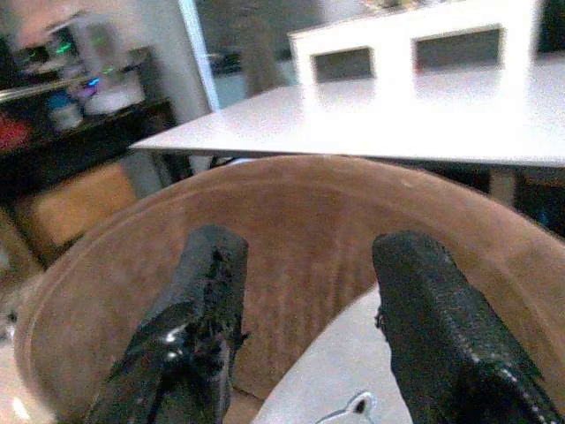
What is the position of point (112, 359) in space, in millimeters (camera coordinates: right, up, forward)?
(-289, -251, 602)

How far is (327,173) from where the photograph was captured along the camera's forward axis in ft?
1.70

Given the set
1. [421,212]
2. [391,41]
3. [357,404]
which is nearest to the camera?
[357,404]

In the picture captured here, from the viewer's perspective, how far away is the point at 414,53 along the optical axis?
1.07m

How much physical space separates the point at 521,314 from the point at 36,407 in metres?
0.70

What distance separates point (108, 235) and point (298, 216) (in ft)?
1.14

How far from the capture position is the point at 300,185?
0.52 m

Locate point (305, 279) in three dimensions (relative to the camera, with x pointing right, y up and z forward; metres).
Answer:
(0.027, -0.093, 0.477)

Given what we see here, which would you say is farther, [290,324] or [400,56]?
[400,56]

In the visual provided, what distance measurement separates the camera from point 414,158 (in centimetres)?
52.3

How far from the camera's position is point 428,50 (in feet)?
3.42

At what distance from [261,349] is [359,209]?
0.25 m

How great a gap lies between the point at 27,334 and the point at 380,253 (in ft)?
2.17

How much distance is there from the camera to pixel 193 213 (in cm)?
59.5

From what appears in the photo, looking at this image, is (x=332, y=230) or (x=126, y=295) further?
(x=126, y=295)

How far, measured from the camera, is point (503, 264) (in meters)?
0.34

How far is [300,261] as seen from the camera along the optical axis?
0.48 metres

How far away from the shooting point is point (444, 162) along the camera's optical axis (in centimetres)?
49.8

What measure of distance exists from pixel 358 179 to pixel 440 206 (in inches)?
4.52

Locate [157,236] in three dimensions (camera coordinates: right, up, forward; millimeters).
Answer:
(-214, -45, 604)

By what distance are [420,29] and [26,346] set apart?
117.5cm

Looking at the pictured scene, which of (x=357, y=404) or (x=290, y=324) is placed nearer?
(x=357, y=404)

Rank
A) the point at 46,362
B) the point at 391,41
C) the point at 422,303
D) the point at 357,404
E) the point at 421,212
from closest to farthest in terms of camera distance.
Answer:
the point at 422,303, the point at 357,404, the point at 421,212, the point at 46,362, the point at 391,41
